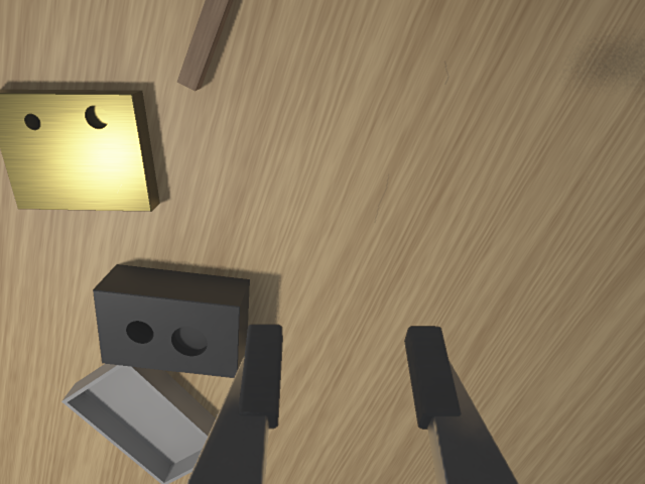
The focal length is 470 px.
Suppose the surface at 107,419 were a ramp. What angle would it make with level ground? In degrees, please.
89
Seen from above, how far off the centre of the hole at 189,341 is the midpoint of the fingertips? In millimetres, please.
127
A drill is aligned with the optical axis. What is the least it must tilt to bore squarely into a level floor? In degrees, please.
26
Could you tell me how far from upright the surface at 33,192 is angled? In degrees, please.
90
